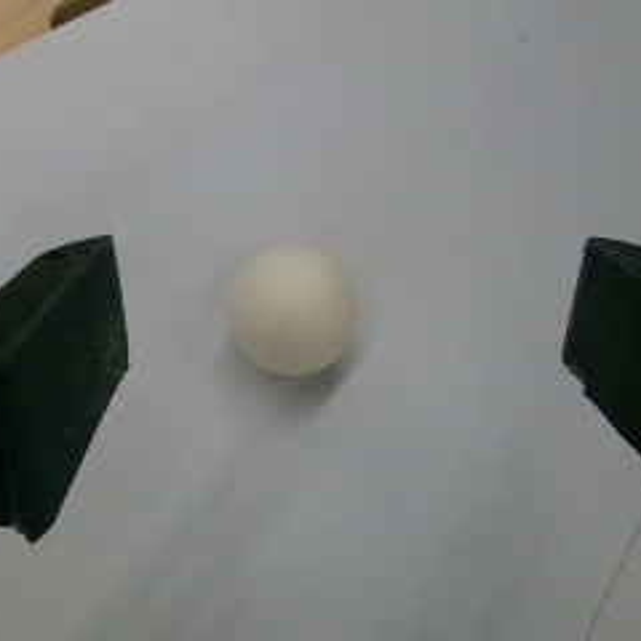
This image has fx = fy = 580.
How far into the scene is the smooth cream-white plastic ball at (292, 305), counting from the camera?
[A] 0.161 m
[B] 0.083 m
[A] 0.161 m

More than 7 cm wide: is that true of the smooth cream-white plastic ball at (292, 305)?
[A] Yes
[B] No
[B] No

